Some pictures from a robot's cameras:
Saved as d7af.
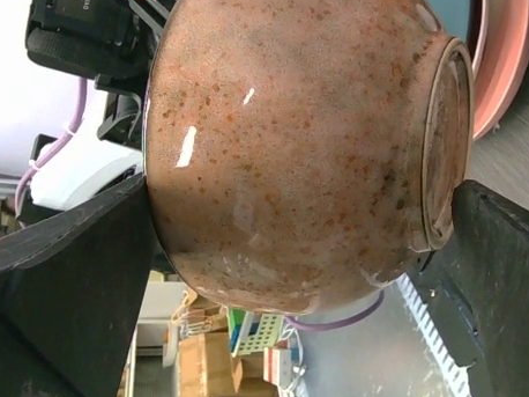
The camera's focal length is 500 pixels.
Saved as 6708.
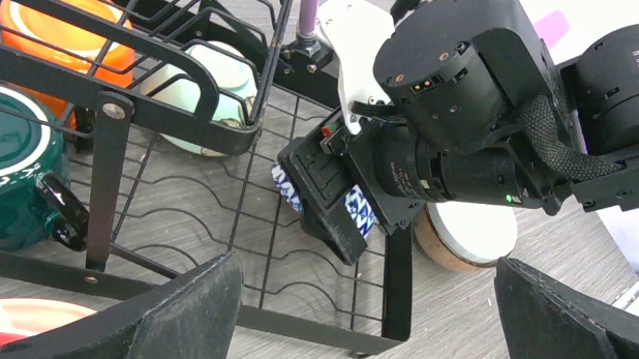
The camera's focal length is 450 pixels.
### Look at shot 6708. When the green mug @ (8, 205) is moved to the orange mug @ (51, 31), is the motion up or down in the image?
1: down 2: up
2

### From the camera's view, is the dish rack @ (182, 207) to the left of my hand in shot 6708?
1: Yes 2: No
1

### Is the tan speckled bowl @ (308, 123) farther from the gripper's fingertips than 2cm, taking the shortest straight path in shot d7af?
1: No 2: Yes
2

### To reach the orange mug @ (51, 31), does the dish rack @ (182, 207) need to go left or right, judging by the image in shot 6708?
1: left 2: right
1

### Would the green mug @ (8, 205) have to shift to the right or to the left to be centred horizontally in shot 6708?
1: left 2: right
2

